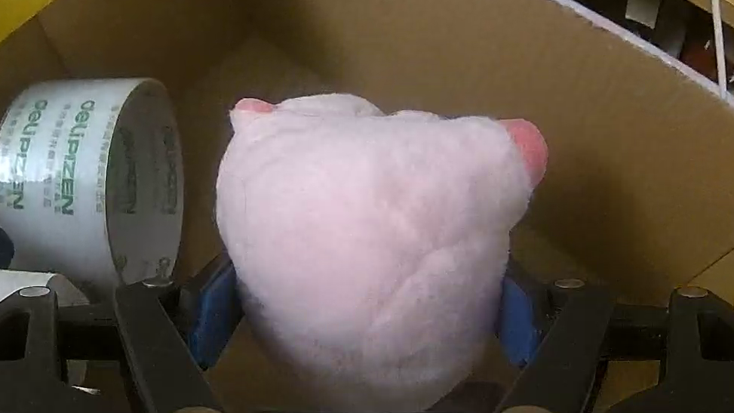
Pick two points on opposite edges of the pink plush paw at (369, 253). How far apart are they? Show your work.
Actual span ≈ 6.0 cm
Edges: (226, 251), (509, 255)
Span in pixels = √((509 - 226)² + (255 - 251)²) = 283 px
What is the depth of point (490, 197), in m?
0.11
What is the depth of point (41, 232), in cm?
15.3
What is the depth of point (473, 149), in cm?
11.7
